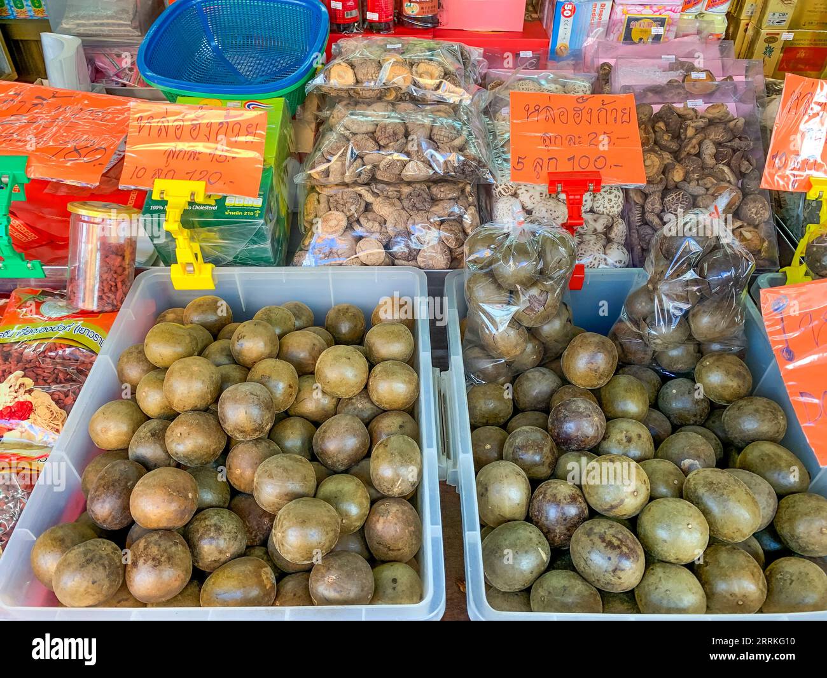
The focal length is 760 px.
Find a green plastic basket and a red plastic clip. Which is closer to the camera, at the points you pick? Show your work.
Green plastic basket: at (287, 93), depth ≈ 93.1 cm
Red plastic clip: at (574, 207), depth ≈ 78.8 cm
Comparison: 78.8 < 93.1
Answer: red plastic clip
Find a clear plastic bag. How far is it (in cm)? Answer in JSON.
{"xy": [399, 144], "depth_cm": 87.8}
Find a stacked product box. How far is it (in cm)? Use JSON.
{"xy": [239, 214], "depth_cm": 79.4}
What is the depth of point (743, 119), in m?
0.940
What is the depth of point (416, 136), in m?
0.878
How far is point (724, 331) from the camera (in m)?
0.731
